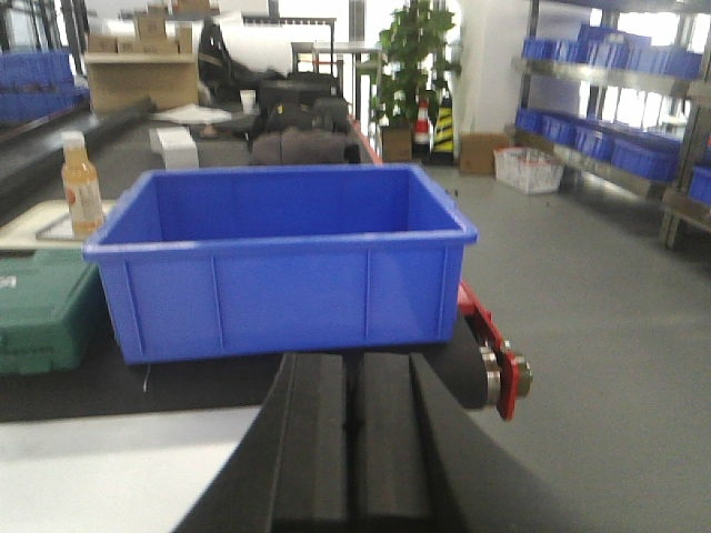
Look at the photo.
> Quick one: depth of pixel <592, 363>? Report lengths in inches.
About 80.1 inches.
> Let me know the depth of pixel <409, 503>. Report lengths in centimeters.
It's about 7.7 centimeters away.
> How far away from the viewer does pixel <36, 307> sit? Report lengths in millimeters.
Its depth is about 707 millimeters.
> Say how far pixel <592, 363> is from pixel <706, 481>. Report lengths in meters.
My estimate is 0.567 meters.
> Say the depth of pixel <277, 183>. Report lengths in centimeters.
96.1 centimeters or so.
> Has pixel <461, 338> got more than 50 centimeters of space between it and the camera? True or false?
True
